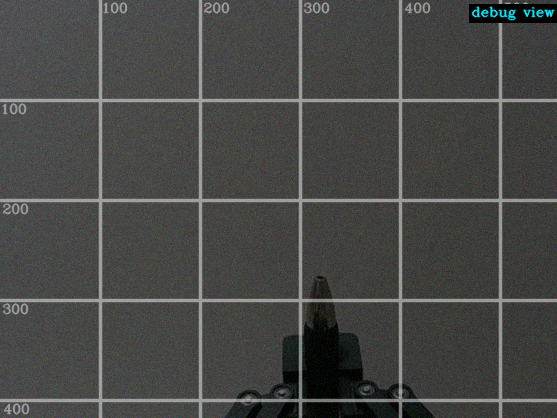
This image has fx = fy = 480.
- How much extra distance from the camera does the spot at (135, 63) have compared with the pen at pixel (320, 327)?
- 7 inches
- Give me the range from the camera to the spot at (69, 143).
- 15 inches
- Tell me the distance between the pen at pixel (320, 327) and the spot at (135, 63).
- 10 inches
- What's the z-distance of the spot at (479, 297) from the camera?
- 10 inches
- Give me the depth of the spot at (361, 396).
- 6 inches
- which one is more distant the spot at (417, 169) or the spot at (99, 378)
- the spot at (99, 378)
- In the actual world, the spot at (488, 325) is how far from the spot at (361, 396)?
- 6 inches
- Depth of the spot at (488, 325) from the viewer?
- 10 inches
